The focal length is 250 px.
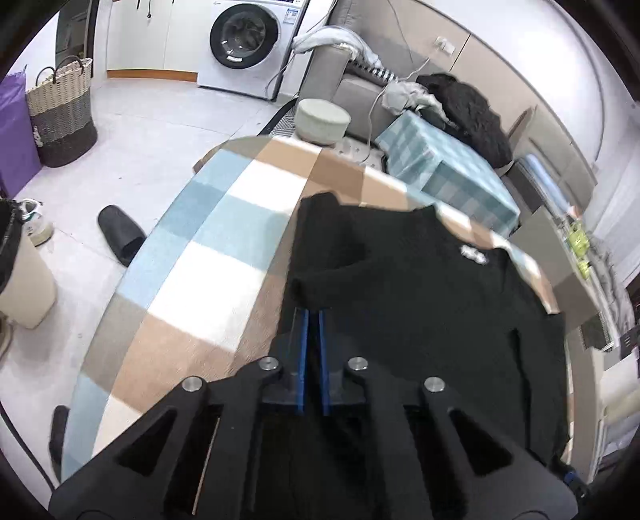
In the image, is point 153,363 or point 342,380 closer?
point 342,380

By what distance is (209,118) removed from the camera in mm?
1136

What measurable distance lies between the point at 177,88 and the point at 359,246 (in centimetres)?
189.0

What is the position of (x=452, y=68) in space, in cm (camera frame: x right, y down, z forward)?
(124.6, -163.9, 147.3)

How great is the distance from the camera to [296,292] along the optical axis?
0.160 m

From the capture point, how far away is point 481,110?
1157 millimetres

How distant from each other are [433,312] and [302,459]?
16.0 centimetres

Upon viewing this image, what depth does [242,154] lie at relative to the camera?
0.254 m

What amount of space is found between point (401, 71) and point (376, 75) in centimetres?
49.0

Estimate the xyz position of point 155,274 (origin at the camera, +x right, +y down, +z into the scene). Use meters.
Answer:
(-0.109, 0.015, 0.147)

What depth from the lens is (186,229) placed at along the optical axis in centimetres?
17.6

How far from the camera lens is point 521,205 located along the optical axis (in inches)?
63.40

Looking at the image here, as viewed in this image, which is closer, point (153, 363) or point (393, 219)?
point (153, 363)

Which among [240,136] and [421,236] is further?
[240,136]

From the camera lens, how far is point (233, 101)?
133.3 centimetres

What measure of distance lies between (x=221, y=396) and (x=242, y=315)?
9.0cm

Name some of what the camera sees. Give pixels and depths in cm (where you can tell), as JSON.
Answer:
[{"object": "woven basket", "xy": [60, 116]}, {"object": "washing machine", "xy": [244, 40]}, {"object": "teal-checked side table", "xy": [448, 168], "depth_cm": 79.3}, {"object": "round stool", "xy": [322, 122], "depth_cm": 107.1}, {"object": "checked tablecloth", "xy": [208, 260], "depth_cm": 16.8}, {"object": "black slipper", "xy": [120, 236], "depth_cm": 55.8}]

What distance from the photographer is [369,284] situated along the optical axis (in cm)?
19.3
